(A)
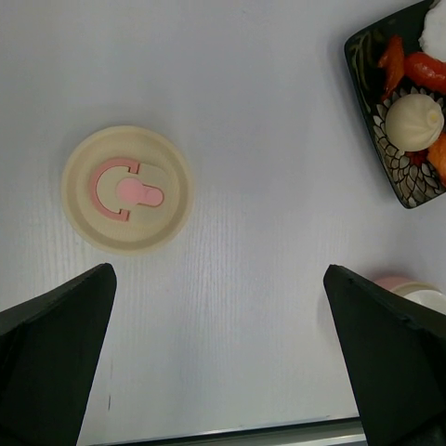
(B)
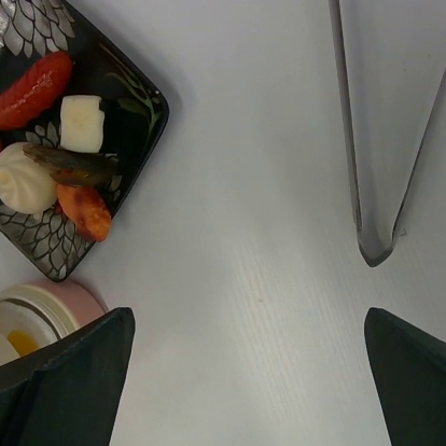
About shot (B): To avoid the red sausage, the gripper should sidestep right.
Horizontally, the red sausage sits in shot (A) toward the right.
